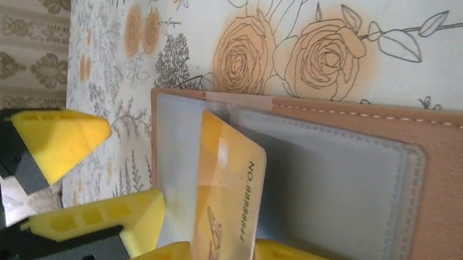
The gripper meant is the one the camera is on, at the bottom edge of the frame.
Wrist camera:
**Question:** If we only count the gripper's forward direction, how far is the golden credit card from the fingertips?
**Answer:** ~1.5cm

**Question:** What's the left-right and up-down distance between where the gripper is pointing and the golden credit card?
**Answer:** 0.3cm right, 2.2cm up

